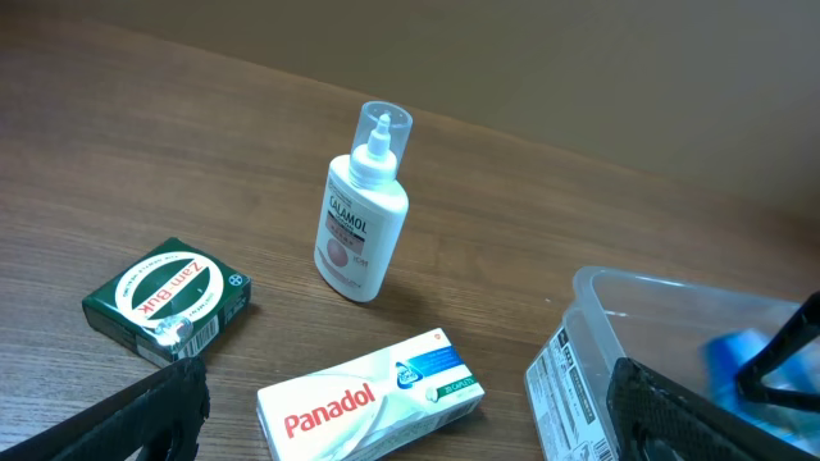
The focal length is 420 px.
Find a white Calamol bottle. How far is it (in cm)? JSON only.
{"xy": [365, 204], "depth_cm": 24.9}
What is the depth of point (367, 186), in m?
0.25
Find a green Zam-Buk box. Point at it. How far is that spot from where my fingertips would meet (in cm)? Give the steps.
Where the fingertips would meet: at (409, 378), depth ~ 9.5 cm
Green Zam-Buk box: at (167, 306), depth ~ 23.2 cm
Ahead = object depth - fingertip depth = 23.2 - 9.5 = 13.7 cm
Right of the fingertips ~ -13.7 cm
Down from the fingertips ~ 0.9 cm
Straight-line distance = sqrt(ahead**2 + right**2 + down**2) = sqrt(13.7**2 + (-13.7)**2 + 0.9**2) = 19.4 cm
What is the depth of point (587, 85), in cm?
58.2
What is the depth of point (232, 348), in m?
0.25
